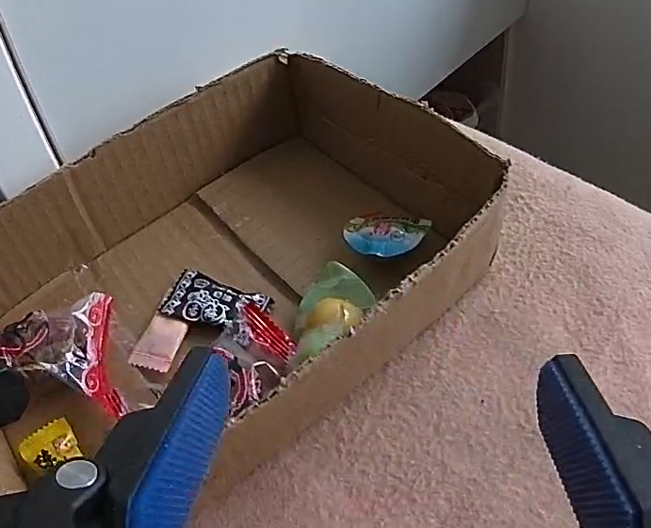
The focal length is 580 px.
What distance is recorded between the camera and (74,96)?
0.995ft

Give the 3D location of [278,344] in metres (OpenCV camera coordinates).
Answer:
(-0.021, 0.035, 0.255)

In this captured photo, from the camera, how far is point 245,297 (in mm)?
279

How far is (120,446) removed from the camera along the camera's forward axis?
0.088 metres

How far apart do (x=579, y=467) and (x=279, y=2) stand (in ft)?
1.251

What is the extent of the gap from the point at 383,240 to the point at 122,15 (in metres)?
0.199

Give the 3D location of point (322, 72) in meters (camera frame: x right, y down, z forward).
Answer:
(-0.003, -0.107, 0.314)

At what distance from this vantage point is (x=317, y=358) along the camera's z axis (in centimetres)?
19.3

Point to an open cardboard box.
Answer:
(375, 352)

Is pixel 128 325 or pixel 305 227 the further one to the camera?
pixel 305 227

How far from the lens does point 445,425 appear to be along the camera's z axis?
0.238 m

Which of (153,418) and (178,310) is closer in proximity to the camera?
(153,418)

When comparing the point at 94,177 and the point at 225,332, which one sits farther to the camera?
the point at 94,177

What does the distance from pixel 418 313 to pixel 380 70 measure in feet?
1.143

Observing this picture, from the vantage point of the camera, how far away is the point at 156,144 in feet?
1.003

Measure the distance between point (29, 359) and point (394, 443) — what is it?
6.45 inches

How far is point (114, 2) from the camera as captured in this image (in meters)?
0.290

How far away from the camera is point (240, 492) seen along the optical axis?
0.228 m
